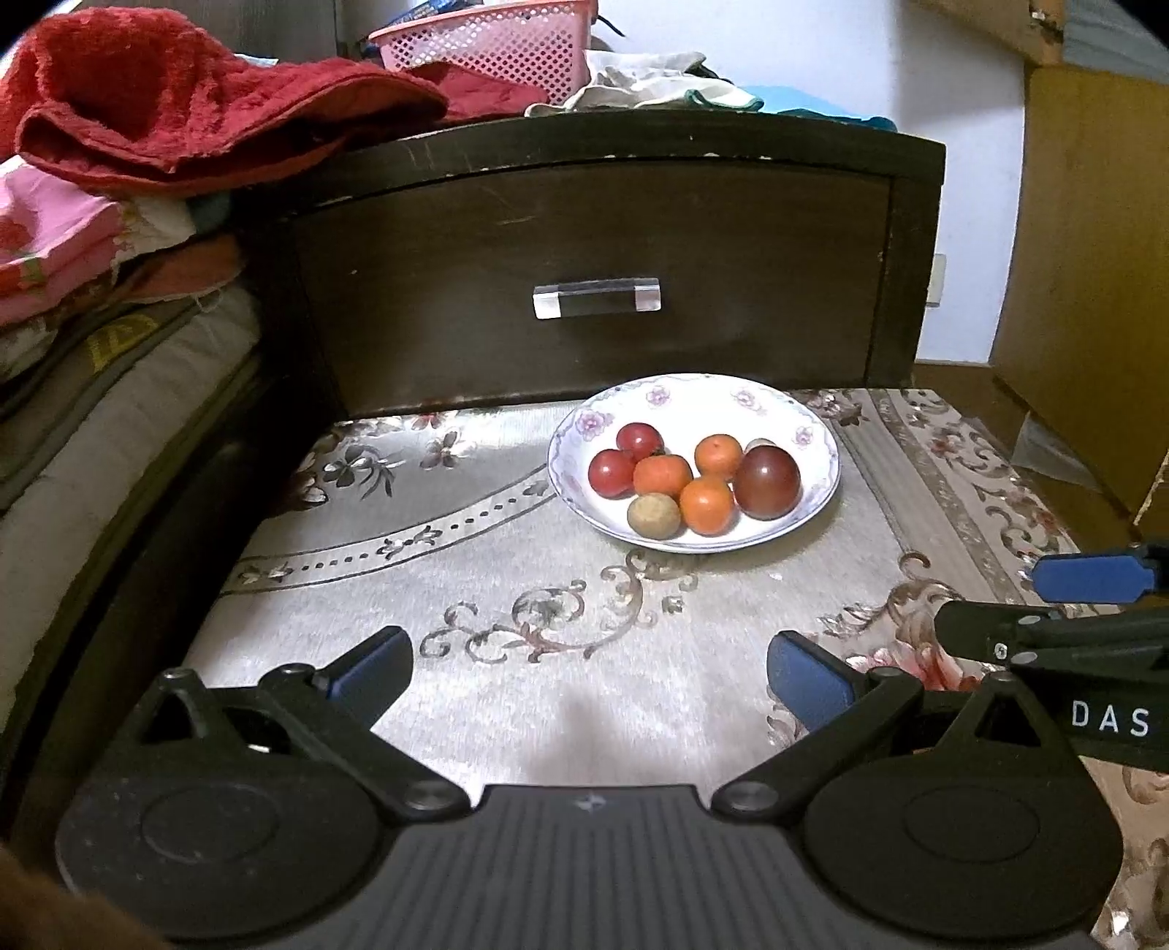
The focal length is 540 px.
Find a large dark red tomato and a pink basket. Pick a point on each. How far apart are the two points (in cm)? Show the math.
Large dark red tomato: at (768, 471), depth ≈ 28.7 cm
Pink basket: at (489, 44), depth ≈ 40.0 cm
Gap across the image ≈ 49.6 cm
Depth gap = 40.0 − 28.7 = 11.3 cm
Total distance = √(gap across the image² + depth gap²) = √(49.6² + 11.3²) = 50.9 cm
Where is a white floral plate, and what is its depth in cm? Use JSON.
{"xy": [807, 424], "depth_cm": 33.7}
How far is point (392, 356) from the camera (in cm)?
40.2
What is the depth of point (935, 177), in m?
0.287
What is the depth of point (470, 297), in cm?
37.3
